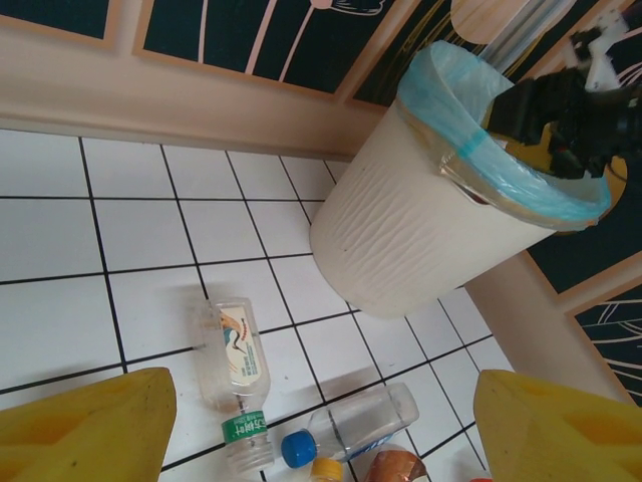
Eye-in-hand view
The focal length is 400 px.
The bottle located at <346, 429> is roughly 5.9 centimetres across.
